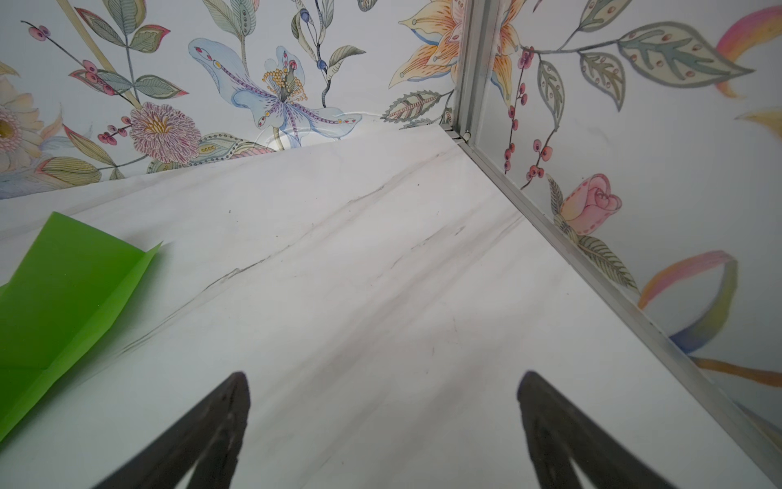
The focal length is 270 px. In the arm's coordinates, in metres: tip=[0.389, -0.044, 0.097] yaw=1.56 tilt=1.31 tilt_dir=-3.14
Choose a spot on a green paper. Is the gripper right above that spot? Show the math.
Green paper: pixel (66, 292)
Going straight down, the gripper lands at: (387, 452)
Gap right in the image ~ -0.246 m
Gap up in the image ~ 0.093 m
Image right, in the arm's axes = (cos(yaw), sin(yaw)) = (cos(1.56), sin(1.56)) = (0.011, 1.000)
Image up, in the arm's axes = (-sin(yaw), cos(yaw)) = (-1.000, 0.011)
Move = gap right * image right + gap up * image up = -0.246 * (0.011, 1.000) + 0.093 * (-1.000, 0.011) = (-0.096, -0.245) m
Goal = tip + move = (0.389, -0.044) + (-0.096, -0.245) = (0.293, -0.289) m
Length of the move = sqrt((-0.096)**2 + (-0.245)**2) = 0.263 m
Lined up (within 0.02 m)? 0.263 >= 0.02, so no
